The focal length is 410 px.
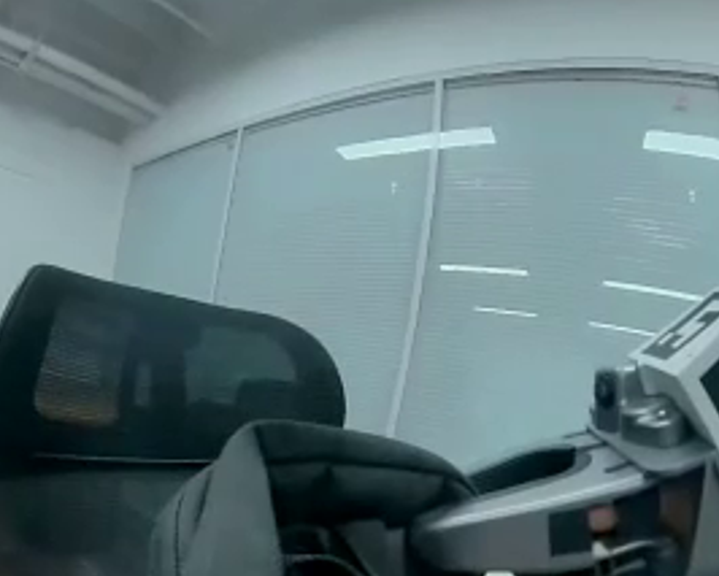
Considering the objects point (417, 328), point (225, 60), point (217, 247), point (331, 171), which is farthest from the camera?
point (225, 60)

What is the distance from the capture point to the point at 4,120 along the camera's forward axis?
2107 millimetres

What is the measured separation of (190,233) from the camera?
2.29m

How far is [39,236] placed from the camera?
2272 mm

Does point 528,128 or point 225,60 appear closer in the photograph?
point 528,128

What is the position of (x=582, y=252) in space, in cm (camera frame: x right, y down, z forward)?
(75.0, -14.4, 143.1)

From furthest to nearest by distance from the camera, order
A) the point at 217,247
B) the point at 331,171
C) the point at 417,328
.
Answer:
the point at 217,247, the point at 331,171, the point at 417,328

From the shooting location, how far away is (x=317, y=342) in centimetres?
44.3

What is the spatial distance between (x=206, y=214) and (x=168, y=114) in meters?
0.98

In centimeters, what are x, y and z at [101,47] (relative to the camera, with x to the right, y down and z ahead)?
(-164.4, -185.7, 250.0)

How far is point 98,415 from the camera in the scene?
10.42 inches

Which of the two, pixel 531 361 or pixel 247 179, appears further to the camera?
pixel 247 179

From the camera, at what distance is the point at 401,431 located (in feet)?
4.95

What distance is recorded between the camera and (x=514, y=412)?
1.38m

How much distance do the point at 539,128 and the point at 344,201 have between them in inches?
32.12

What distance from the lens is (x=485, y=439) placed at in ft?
4.54

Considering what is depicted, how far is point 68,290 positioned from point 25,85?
3.17 metres

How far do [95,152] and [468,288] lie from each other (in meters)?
2.76

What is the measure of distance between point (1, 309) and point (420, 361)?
2.53m

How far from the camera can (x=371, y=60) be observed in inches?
78.60

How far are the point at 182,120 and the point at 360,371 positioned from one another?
2057 millimetres

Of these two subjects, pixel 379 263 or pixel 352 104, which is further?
pixel 352 104

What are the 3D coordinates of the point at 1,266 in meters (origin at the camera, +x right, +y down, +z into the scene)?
(-2.229, -0.302, 2.025)
